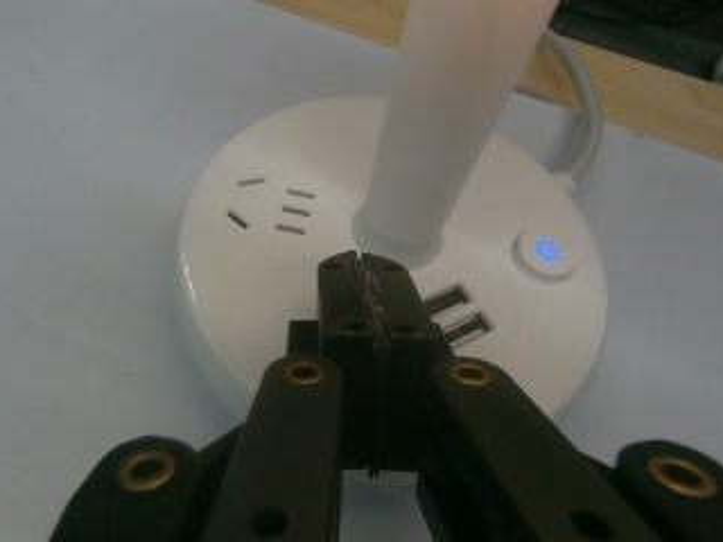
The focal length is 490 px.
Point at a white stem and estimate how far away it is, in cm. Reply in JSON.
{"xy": [450, 111], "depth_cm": 8.7}
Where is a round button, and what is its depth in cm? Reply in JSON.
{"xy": [545, 249], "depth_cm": 13.1}
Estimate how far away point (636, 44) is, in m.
1.525
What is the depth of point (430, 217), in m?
0.114
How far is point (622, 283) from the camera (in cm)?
16.8
